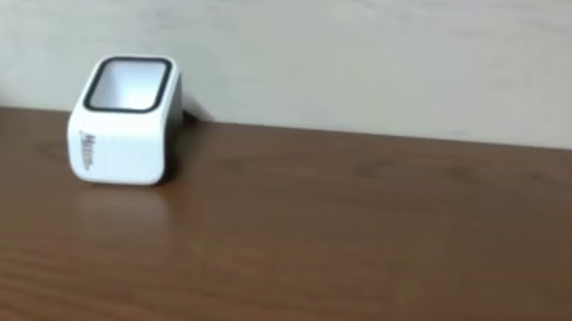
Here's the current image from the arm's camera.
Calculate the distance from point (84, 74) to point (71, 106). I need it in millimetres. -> 48 mm
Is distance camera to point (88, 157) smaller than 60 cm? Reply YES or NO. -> YES
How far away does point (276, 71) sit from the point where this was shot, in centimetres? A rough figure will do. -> 59 cm
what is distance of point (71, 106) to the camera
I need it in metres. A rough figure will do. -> 0.65 m
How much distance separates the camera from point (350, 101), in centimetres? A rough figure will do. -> 60 cm
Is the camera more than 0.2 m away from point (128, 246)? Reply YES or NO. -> YES
